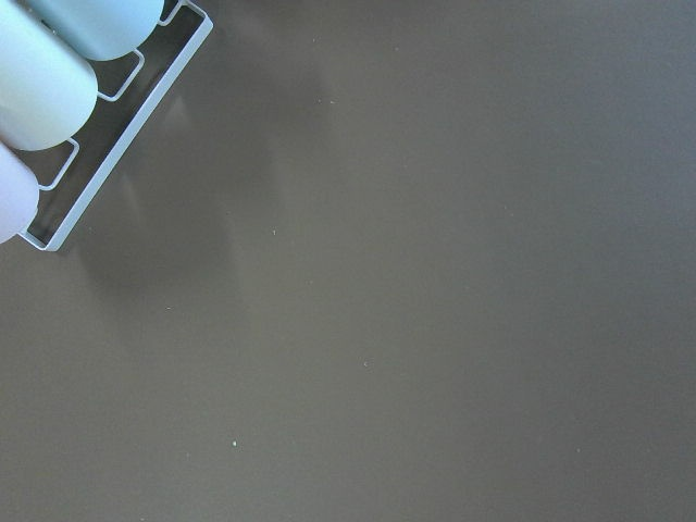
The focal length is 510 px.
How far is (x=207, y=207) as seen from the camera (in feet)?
1.306

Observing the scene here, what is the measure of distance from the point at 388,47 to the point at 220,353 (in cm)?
27.1

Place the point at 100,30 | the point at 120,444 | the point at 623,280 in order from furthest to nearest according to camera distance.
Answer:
the point at 120,444 → the point at 623,280 → the point at 100,30

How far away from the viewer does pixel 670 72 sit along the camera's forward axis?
0.374 meters

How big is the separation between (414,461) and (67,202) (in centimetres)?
33.9

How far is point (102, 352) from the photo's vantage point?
0.399 metres

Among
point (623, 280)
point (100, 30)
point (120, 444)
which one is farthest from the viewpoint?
point (120, 444)

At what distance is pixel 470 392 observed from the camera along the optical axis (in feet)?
1.227

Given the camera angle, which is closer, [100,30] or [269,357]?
[100,30]

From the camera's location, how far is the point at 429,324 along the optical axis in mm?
379

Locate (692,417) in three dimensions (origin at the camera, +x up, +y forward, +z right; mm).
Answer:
(-110, 360, 246)

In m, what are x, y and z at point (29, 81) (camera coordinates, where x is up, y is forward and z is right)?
(0.105, 0.289, -0.183)

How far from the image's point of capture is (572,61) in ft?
1.248

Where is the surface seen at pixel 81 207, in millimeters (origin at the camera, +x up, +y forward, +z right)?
(45, 401, -212)

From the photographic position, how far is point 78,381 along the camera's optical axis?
0.399 m

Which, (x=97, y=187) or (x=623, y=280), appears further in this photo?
(x=97, y=187)

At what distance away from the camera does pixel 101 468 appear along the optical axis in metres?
0.394

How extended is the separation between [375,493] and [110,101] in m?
0.369

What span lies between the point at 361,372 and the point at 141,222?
21.0 centimetres

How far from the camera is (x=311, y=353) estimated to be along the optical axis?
15.17 inches

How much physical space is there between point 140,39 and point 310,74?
12.9 centimetres

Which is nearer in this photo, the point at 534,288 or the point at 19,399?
the point at 534,288

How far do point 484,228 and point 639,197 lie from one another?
0.115m
